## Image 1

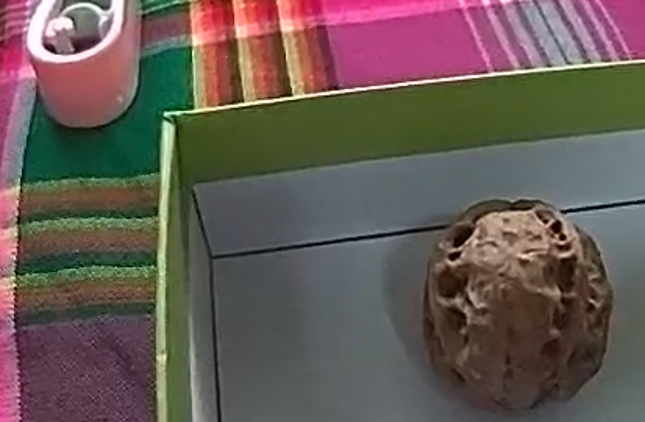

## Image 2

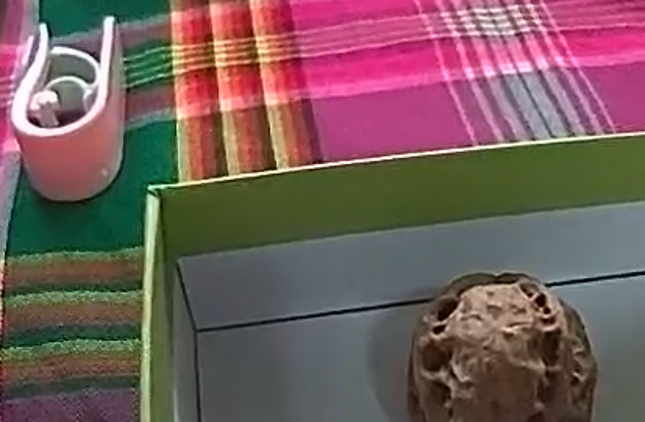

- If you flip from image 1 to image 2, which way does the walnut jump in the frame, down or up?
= down
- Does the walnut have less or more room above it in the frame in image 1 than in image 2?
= less
